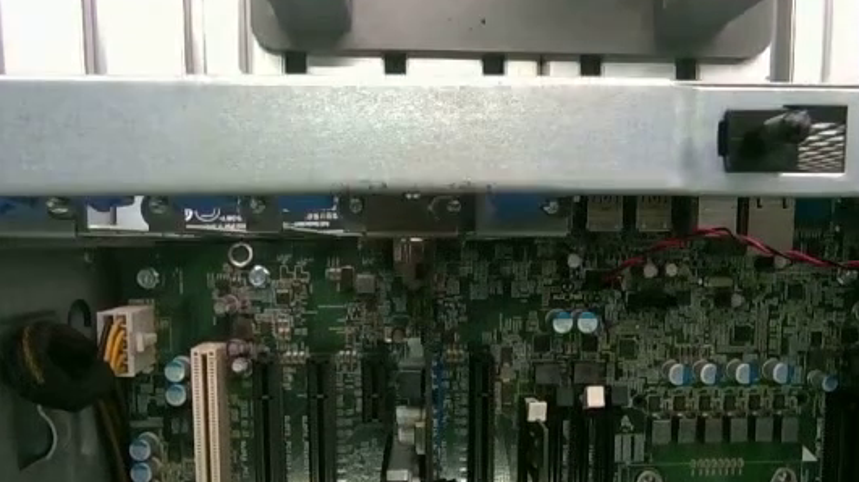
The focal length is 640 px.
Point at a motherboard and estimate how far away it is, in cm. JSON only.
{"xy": [597, 392], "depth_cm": 23.1}
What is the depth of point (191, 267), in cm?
24.0
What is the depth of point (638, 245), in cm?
24.3
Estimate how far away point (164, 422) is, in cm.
24.4
